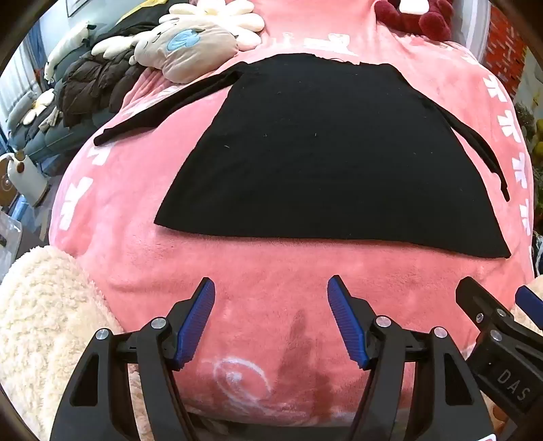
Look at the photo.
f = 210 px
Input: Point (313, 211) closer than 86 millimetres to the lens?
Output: No
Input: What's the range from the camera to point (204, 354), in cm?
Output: 13.3 centimetres
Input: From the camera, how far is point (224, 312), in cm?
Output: 14.8 centimetres
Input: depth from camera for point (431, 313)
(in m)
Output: 0.129 metres
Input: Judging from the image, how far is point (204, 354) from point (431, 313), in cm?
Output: 19.0 centimetres
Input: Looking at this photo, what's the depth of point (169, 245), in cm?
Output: 17.9 centimetres
